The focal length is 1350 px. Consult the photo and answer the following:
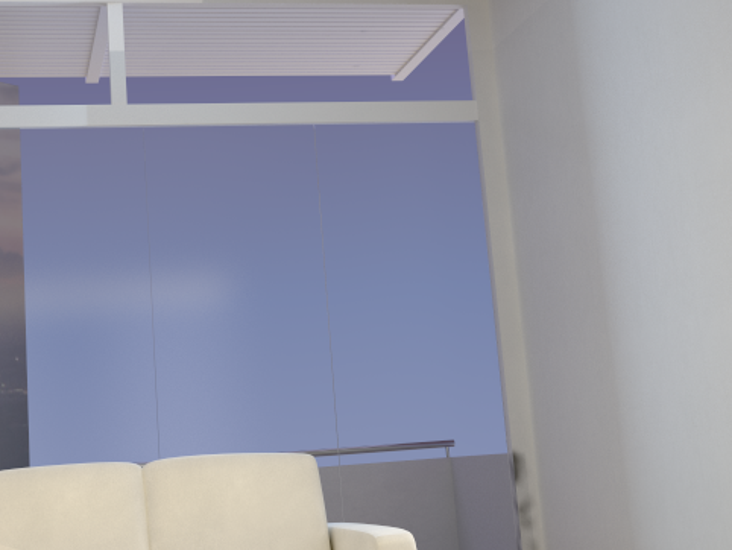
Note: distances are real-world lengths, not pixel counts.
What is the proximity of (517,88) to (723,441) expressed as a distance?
2762 millimetres

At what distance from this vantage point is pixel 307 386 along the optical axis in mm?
7596

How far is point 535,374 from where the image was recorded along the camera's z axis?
25.5 feet

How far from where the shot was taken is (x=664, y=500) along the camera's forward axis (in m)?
6.35

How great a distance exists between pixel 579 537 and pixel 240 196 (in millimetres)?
2623

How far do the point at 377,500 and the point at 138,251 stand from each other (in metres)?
1.92

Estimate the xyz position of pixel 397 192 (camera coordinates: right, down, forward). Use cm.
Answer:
(18, -49, 791)

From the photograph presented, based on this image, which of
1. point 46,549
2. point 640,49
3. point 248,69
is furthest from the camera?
point 248,69

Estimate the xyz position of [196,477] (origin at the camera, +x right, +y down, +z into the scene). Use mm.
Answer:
(-609, 725, 4874)

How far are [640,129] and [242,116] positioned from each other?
2.43 m

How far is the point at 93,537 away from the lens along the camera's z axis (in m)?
4.68

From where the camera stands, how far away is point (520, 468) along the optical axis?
307 inches

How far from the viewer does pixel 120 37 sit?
759 centimetres

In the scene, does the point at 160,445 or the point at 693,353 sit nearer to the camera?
the point at 693,353

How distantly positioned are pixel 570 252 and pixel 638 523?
146 cm

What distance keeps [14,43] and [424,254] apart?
113 inches

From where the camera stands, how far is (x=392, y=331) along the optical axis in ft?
25.5

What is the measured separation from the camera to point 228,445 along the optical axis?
743cm

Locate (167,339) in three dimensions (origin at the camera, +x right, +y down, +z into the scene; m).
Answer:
(-1.09, 0.35, 7.43)

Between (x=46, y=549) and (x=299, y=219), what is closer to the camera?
(x=46, y=549)

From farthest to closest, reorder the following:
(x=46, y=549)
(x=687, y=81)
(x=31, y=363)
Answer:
(x=31, y=363), (x=687, y=81), (x=46, y=549)

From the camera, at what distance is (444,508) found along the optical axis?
7694 millimetres

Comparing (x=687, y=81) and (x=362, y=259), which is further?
(x=362, y=259)
